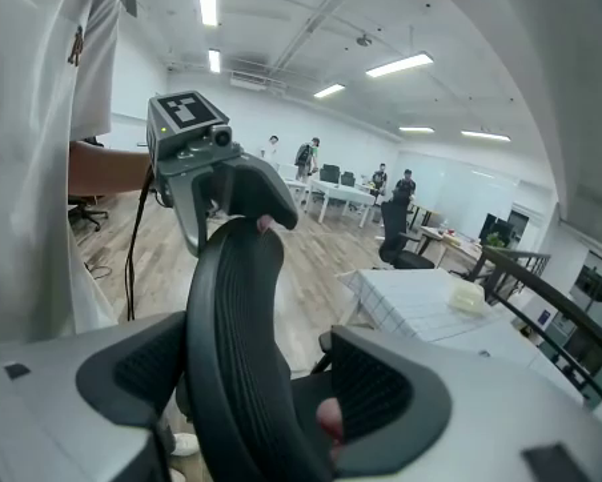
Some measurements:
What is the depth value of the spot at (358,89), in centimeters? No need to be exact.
536 centimeters
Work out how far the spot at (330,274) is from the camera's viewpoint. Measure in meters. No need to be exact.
2.58 meters
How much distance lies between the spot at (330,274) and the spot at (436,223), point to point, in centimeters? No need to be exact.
535 centimeters
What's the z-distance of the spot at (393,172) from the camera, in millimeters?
7492 millimeters
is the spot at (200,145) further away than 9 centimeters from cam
yep
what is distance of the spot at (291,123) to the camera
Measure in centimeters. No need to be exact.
565 centimeters
